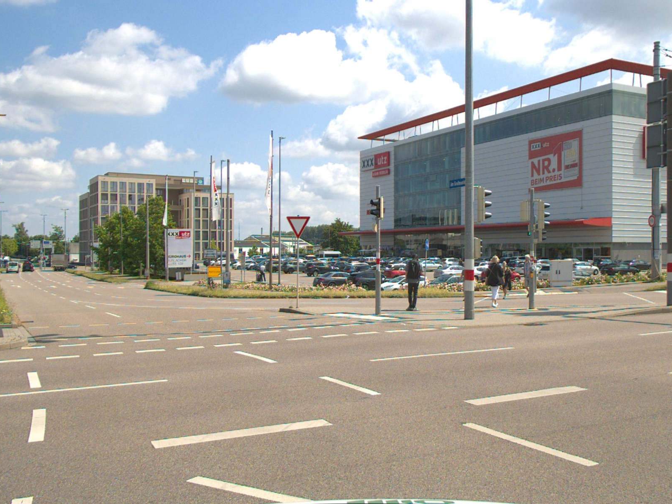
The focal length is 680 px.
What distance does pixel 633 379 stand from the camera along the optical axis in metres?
7.78

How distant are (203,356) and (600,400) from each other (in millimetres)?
6630

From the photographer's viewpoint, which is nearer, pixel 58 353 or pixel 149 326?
pixel 58 353

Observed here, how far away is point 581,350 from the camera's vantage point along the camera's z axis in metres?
10.4

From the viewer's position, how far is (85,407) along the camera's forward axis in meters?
7.27

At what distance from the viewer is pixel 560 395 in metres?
7.07

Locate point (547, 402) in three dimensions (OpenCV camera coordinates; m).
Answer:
(2.16, 1.47, 6.83)

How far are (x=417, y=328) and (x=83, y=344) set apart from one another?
678 cm

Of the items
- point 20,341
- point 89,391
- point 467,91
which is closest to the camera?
point 89,391

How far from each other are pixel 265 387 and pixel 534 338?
600 centimetres

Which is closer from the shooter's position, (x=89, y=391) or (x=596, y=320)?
(x=89, y=391)

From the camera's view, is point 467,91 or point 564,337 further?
point 467,91

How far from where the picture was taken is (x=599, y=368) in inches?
340

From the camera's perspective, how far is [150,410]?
715 cm

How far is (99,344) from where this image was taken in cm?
1370

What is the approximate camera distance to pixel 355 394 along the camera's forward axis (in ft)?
24.6

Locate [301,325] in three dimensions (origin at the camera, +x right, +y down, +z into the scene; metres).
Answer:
(-0.82, 1.68, 16.41)

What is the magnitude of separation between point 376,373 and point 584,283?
30.7 meters

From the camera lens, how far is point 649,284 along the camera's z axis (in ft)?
105

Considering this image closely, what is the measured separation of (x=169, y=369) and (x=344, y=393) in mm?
3465

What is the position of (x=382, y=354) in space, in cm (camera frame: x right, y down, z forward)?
(73, 153, 1062)

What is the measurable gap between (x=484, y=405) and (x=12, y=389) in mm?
5898

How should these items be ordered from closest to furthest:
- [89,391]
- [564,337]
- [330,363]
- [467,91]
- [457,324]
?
[89,391], [330,363], [564,337], [457,324], [467,91]
